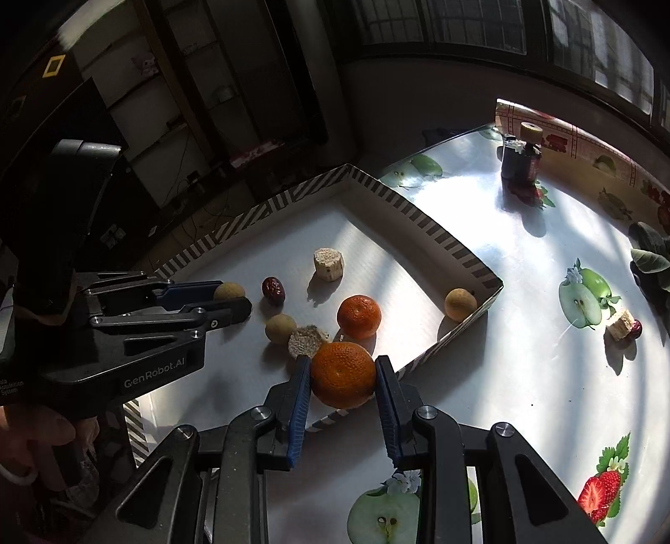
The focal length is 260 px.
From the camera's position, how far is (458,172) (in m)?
0.32

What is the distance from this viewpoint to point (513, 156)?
0.882 ft

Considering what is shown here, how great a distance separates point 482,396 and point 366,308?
0.367 ft

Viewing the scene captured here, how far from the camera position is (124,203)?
1386 mm

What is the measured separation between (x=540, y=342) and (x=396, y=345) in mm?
128

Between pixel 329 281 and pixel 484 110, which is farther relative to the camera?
pixel 484 110

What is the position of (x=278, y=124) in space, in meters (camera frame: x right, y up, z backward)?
(-0.407, 1.077, -1.632)

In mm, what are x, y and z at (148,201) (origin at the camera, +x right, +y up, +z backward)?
(-1368, 563, -1512)

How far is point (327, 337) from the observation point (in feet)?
0.66

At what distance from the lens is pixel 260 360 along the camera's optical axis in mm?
202

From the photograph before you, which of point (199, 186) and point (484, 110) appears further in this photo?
point (199, 186)

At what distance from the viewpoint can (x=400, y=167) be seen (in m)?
0.33

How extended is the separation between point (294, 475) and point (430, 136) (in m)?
1.29

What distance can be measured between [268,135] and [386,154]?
89.7 cm

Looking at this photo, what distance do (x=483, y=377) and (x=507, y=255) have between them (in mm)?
133

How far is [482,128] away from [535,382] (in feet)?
1.62

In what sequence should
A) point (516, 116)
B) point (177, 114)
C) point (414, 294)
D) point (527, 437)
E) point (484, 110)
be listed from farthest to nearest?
point (177, 114), point (484, 110), point (516, 116), point (414, 294), point (527, 437)

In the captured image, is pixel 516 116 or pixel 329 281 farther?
pixel 516 116

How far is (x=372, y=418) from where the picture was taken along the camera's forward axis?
16.2 cm

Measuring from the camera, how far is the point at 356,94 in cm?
154.2

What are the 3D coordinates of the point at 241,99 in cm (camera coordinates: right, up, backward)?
(-63.7, 120.7, -142.1)

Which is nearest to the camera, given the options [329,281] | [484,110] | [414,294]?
[414,294]

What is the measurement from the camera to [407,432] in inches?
2.52
